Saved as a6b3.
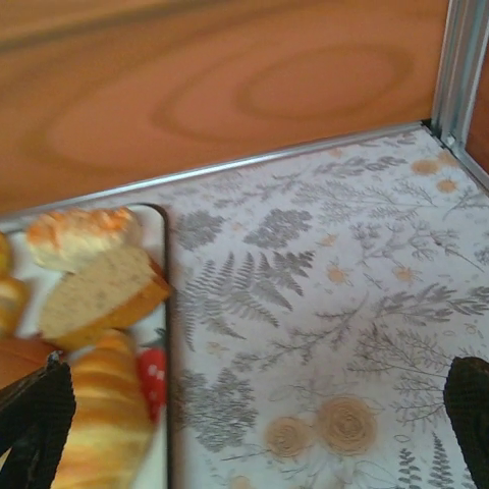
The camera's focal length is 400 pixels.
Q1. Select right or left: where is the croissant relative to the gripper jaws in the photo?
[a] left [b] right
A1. [a]

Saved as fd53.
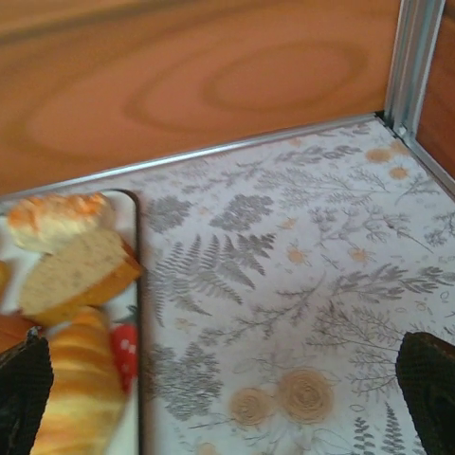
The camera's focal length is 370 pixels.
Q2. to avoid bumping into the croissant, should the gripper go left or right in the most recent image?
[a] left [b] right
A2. [b]

